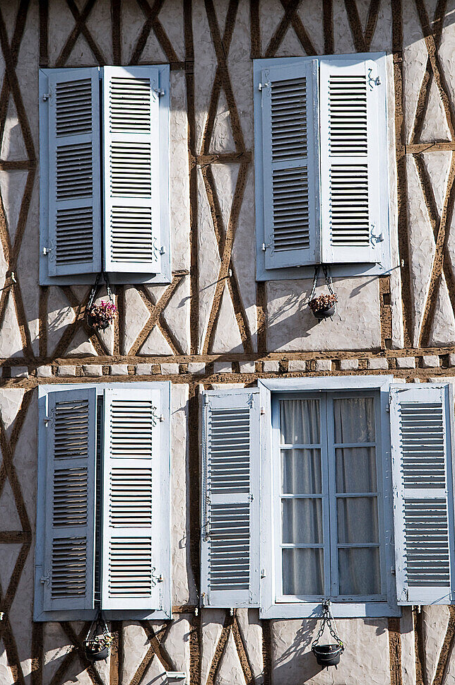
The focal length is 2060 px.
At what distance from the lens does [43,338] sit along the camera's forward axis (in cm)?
1623

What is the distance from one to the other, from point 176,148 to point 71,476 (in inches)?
112

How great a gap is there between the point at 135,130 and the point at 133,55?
0.71 metres

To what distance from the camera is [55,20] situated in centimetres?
1695

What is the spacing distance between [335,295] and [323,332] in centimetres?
31

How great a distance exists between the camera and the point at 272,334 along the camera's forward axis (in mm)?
15985

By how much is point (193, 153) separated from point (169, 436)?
93.2 inches

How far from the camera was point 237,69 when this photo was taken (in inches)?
652

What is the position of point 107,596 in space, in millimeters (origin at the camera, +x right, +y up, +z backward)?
(-885, -1863, -15093)

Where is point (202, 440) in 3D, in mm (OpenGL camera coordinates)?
(-192, -750, -15700)

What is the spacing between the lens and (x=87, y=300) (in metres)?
16.3

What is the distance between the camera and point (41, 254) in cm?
1636

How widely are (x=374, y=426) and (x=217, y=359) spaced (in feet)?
4.33

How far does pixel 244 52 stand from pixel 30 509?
160 inches

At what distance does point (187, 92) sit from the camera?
16617mm

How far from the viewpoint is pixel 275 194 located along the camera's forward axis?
16209mm

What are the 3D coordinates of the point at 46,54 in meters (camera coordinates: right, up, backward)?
(-1.49, 2.36, -16.87)

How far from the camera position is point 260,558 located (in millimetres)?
15322
